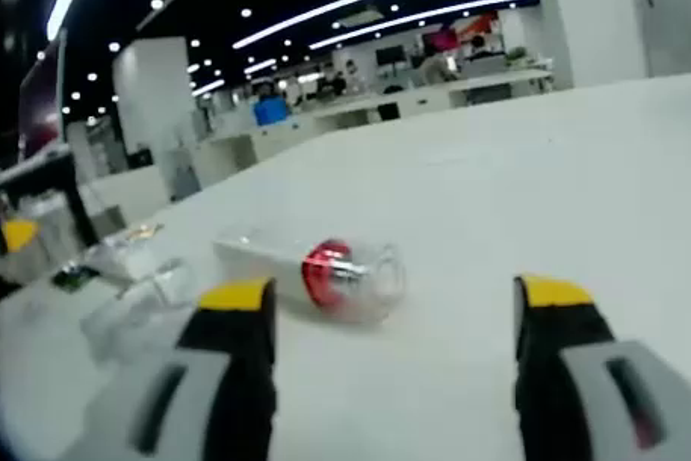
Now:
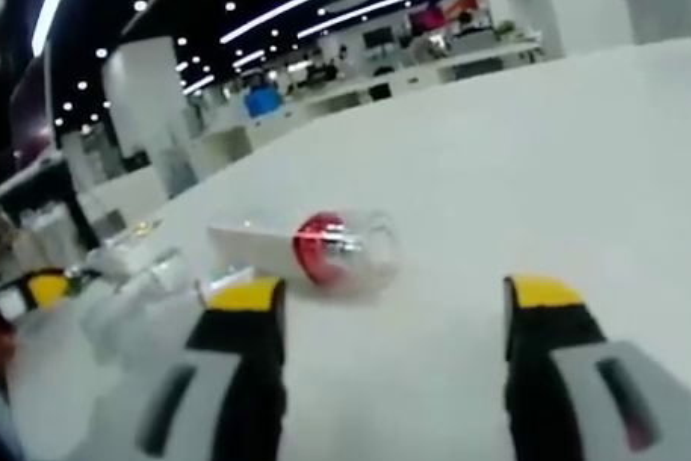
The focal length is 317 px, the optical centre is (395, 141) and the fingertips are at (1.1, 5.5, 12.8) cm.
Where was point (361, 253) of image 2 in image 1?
[368, 283]
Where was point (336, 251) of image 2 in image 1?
[343, 279]
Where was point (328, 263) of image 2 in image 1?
[334, 290]
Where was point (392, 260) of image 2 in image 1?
[397, 290]
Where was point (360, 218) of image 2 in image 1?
[370, 250]
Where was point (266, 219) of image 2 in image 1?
[272, 238]
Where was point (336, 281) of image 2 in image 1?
[340, 308]
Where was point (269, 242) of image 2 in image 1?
[278, 265]
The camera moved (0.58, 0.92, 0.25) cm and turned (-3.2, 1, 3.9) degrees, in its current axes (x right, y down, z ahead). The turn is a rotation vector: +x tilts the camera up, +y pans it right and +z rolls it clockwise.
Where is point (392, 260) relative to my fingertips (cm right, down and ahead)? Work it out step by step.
In image 1: (397, 290)
Lens distortion: too large to triangulate
Depth by eye: about 17.5 cm
Right of the camera: about -0.2 cm
Down from the camera: about 6.9 cm
From the fingertips = (right, down, depth) - fingertips = (-0.2, 6.9, 17.5) - (1.1, 5.5, 12.8) = (-1.3, 1.4, 4.7) cm
Between the fingers? no
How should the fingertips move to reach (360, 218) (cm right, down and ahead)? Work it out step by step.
In image 1: (370, 250)
Lens distortion: too large to triangulate
Depth by eye: about 17.6 cm
Right of the camera = (x - centre x) * depth / focal length = (360 - 395) * 17.6 / 317 = -1.9 cm
Down from the camera = (y - centre y) * depth / focal length = (218 - 141) * 17.6 / 317 = 4.3 cm
From the fingertips = (right, down, depth) - fingertips = (-1.9, 4.3, 17.6) - (1.1, 5.5, 12.8) = (-3.0, -1.2, 4.8) cm
Between the fingers? no
